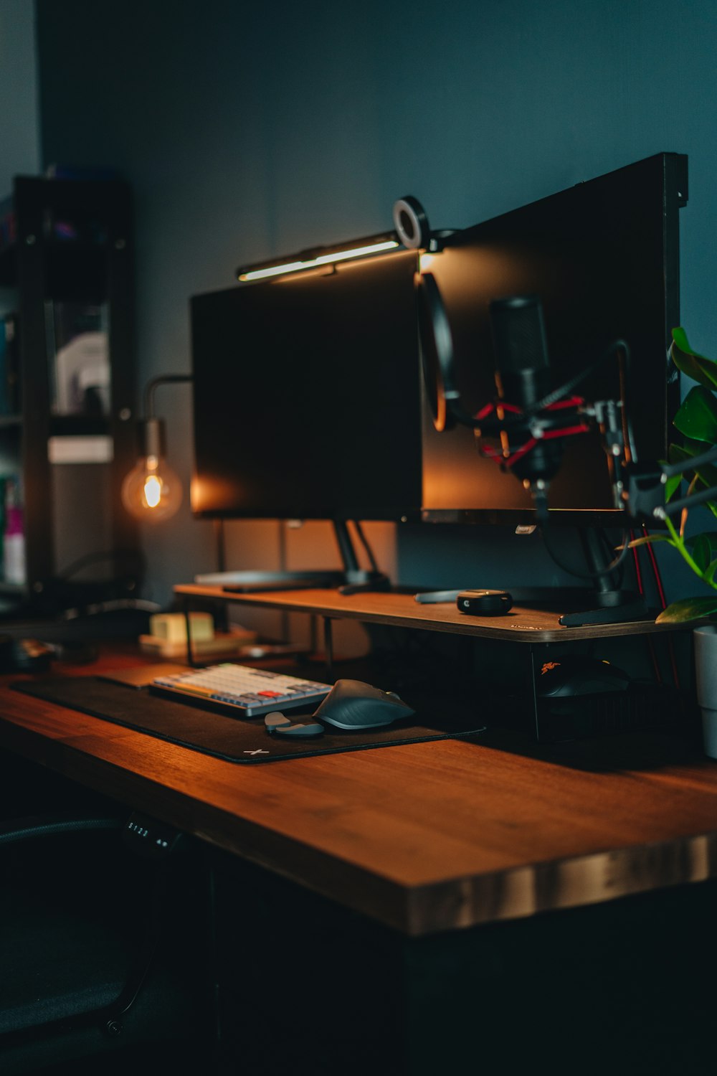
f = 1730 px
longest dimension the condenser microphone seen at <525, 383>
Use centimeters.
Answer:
The real-world length of the condenser microphone seen at <525, 383> comes to approximately 18.2 cm.
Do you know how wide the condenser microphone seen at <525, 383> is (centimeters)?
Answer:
The physical width of the condenser microphone seen at <525, 383> comes out to 5.3 cm.
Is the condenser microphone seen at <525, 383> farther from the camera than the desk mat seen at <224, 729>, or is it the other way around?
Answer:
Comparing the desk mat seen at <224, 729> and the condenser microphone seen at <525, 383>, the more distant object is the desk mat.
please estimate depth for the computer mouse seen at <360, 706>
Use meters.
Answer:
Measured from the camera, the computer mouse seen at <360, 706> is 2.000 m away.
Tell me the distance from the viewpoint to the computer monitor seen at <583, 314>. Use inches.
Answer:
The distance between the lens and the computer monitor seen at <583, 314> is 78.1 in.
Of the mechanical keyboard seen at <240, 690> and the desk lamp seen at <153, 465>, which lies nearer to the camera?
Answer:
In the comparison between the mechanical keyboard seen at <240, 690> and the desk lamp seen at <153, 465>, the closer to the camera is the mechanical keyboard.
